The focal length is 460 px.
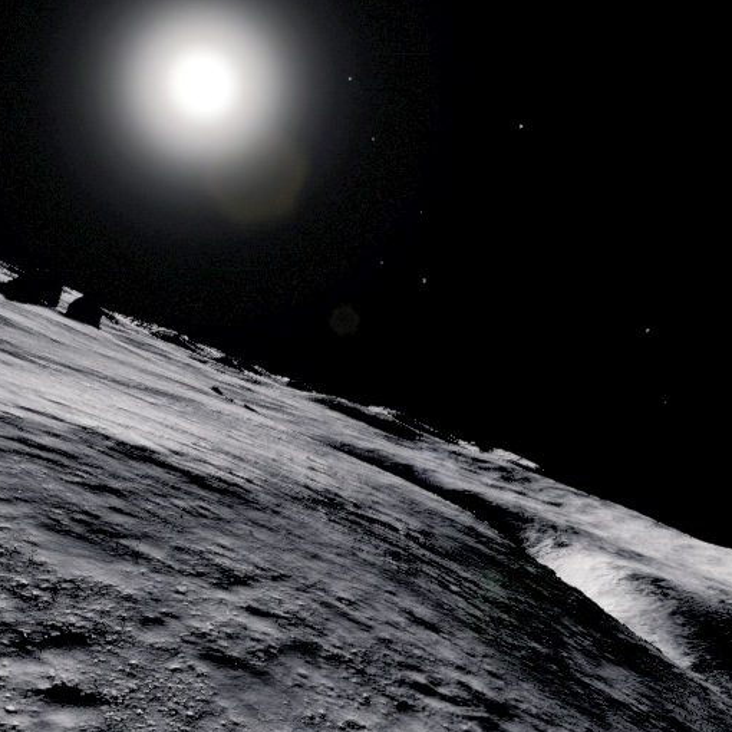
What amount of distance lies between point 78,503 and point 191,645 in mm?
4819

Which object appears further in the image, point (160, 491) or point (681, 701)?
point (681, 701)

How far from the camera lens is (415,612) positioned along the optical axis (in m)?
13.3

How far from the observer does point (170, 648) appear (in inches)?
269

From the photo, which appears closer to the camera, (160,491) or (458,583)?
(160,491)

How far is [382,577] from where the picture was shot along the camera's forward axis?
48.0 ft

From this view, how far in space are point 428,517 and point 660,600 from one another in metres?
74.2

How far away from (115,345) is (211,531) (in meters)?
62.7

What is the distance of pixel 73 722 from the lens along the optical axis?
16.2ft

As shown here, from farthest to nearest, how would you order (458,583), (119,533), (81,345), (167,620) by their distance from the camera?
(81,345)
(458,583)
(119,533)
(167,620)

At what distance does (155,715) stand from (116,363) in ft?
143

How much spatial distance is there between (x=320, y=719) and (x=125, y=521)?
240 inches

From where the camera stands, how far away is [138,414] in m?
22.5

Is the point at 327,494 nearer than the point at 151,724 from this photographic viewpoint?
No

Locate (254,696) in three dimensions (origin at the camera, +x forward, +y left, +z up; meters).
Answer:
(6.63, 1.63, -4.91)

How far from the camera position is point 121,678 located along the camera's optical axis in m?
5.86

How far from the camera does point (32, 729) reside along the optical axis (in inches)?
184

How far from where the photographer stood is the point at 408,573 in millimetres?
16463

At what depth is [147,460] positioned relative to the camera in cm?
1528

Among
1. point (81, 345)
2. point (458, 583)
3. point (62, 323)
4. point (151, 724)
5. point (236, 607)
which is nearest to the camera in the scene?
point (151, 724)

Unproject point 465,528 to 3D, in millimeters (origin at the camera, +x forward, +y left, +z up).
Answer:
(30687, -6853, -11299)

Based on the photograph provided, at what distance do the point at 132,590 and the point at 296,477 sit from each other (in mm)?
15177

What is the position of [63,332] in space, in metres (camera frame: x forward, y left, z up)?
(52.09, 33.15, 3.39)
